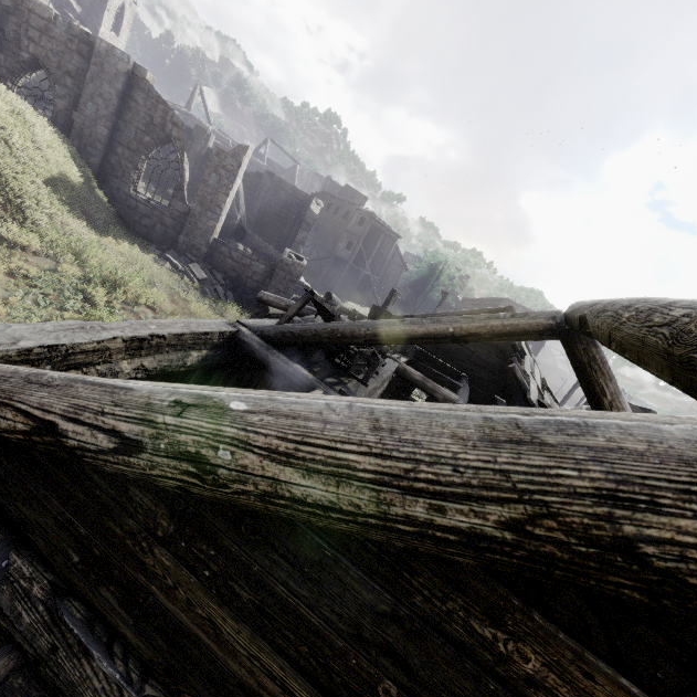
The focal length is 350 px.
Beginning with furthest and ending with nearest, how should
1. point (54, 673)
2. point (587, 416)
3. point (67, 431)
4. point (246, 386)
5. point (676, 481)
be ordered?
point (246, 386) > point (54, 673) > point (67, 431) > point (587, 416) > point (676, 481)

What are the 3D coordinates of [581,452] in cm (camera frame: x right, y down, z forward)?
(51, 23, 77)

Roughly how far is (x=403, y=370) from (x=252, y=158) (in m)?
42.0

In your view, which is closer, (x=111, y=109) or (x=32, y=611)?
(x=32, y=611)

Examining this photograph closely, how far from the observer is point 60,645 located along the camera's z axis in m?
1.77

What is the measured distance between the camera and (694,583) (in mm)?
667

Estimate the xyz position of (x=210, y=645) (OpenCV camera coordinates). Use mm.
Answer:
(-610, 1311, 1554)

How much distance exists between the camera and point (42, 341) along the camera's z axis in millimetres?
3528

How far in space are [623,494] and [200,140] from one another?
3395 centimetres

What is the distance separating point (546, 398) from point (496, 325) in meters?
7.58

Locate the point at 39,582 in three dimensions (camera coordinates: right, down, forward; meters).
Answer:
(-1.67, 1.26, 1.90)

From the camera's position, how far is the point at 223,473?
111 cm

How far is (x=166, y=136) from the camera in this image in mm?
15964

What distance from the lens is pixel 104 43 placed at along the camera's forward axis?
46.8 ft

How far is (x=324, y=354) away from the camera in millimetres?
8116

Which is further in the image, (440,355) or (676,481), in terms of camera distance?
(440,355)

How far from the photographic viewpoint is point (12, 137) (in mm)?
10799

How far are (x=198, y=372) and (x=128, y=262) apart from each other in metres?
10.0

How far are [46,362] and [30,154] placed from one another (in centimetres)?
1232

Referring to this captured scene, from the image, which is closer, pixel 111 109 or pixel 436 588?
pixel 436 588

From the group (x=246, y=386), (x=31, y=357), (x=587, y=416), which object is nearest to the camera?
(x=587, y=416)

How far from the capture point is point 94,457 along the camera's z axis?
138 centimetres

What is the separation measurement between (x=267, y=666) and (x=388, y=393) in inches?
451
